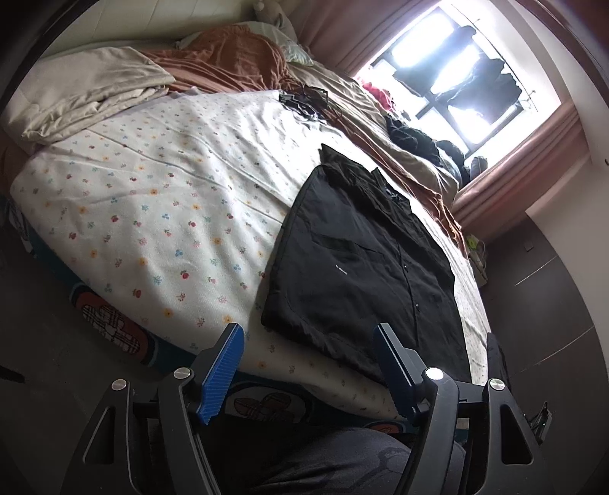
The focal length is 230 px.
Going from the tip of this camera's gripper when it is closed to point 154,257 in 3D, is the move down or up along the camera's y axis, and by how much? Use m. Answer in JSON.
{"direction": "up", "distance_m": 0.040}

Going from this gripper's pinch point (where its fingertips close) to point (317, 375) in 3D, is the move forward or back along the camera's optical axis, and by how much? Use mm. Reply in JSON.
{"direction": "forward", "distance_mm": 62}

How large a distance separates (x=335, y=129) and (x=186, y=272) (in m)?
0.764

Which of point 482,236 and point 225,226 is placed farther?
point 482,236

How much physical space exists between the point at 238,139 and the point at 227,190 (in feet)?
0.457

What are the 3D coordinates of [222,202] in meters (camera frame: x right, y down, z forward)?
(-0.086, -0.065, 0.227)

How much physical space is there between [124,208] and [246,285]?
0.428 feet

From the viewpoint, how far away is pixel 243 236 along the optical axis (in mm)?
222

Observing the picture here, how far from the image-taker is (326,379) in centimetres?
19.6

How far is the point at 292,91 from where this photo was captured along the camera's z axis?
0.721m

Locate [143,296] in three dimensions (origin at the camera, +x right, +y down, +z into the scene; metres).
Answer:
(-0.119, 0.023, 0.141)

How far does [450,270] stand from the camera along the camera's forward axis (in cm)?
58.1

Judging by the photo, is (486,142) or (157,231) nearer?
(157,231)

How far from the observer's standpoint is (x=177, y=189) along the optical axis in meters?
0.199

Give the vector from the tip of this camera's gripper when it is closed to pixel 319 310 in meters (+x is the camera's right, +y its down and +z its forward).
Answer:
(0.012, 0.007, 0.079)

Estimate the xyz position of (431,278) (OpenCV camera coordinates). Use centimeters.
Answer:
(28.5, 3.2, 47.9)

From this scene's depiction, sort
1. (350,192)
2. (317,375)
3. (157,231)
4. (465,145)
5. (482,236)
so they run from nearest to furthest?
(157,231) < (317,375) < (350,192) < (482,236) < (465,145)

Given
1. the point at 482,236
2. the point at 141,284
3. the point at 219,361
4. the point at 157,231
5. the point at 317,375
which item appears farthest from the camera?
the point at 482,236

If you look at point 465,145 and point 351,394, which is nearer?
point 351,394

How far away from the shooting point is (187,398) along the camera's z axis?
0.060 metres

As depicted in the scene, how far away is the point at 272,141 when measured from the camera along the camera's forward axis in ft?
1.317

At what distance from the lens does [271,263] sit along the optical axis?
0.757 feet

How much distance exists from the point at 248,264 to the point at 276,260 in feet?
0.088

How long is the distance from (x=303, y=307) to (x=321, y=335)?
29mm

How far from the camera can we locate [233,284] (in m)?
0.190

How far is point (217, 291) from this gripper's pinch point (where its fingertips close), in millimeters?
85

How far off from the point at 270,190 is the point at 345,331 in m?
0.198
